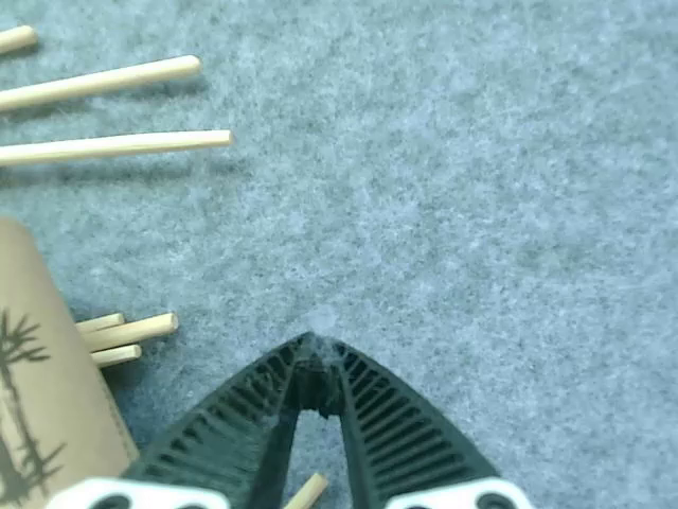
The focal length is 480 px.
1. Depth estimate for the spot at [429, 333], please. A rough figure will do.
0.14 meters.
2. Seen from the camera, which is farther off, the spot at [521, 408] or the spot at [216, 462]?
The spot at [521, 408].
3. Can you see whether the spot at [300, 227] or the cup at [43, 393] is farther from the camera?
The spot at [300, 227].
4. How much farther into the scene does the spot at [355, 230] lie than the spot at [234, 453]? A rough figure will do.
0.06 meters.
